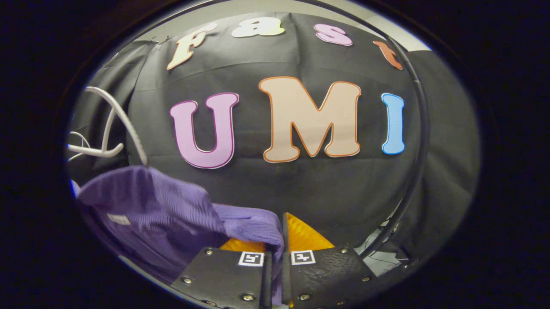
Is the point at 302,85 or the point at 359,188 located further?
the point at 359,188

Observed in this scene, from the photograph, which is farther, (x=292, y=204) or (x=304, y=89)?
(x=292, y=204)

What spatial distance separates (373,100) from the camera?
401 millimetres

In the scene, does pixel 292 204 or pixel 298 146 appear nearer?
pixel 298 146

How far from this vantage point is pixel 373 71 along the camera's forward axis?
37.4 cm

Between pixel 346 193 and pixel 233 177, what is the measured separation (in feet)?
1.500

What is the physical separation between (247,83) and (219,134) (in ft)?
0.721

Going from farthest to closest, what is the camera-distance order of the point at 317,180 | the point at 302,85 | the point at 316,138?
the point at 317,180
the point at 316,138
the point at 302,85

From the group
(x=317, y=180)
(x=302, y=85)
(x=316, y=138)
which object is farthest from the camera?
(x=317, y=180)

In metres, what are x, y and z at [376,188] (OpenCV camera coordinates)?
(0.466, 0.159, 0.499)

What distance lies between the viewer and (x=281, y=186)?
1.593 feet

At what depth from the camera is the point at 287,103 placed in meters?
0.387

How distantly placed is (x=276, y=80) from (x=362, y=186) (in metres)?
0.564

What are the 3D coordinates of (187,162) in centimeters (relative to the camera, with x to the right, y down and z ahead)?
(-35.4, 2.2, 47.3)

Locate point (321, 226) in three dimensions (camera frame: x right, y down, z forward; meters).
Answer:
(0.206, 0.349, 0.523)

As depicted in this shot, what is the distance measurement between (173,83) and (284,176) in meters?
0.652

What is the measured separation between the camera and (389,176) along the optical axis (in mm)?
489

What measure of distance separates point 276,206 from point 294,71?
0.565 m

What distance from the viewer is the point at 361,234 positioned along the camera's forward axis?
560 millimetres

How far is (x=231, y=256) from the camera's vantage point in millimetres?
60

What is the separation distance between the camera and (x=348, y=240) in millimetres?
560

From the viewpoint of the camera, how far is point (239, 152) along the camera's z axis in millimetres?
459

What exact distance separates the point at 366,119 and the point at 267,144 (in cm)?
38.9
